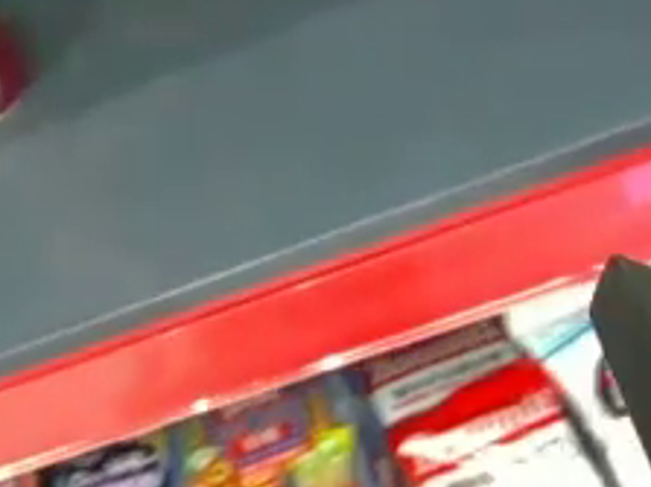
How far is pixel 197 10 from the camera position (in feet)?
1.601

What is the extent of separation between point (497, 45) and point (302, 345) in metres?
0.144

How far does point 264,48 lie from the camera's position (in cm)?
44.9

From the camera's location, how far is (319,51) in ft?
1.426

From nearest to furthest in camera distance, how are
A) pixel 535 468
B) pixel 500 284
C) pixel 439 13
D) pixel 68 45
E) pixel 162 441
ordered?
pixel 500 284 < pixel 439 13 < pixel 68 45 < pixel 535 468 < pixel 162 441

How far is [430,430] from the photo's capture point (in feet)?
2.371

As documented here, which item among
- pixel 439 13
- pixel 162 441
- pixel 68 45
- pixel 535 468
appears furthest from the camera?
pixel 162 441

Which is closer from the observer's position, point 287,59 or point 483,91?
point 483,91

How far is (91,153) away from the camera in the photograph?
1.429 ft

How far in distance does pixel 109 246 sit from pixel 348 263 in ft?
0.340

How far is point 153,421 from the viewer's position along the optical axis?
364 millimetres

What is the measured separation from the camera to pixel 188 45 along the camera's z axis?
1.544 ft

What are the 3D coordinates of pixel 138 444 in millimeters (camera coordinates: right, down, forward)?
(-157, 170, 792)

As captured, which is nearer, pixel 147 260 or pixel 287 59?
pixel 147 260

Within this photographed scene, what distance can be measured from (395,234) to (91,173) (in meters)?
0.151

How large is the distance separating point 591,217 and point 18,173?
0.825ft

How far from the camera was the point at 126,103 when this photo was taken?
45.2 centimetres

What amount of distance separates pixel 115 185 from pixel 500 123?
15.9cm

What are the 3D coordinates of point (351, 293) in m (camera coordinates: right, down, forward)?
(0.008, 0.018, 0.350)

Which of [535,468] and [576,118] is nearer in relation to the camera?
[576,118]

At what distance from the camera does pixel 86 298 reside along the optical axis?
0.371 metres

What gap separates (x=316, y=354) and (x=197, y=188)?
90mm

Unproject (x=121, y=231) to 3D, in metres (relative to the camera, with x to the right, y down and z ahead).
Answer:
(-0.084, -0.005, 0.392)
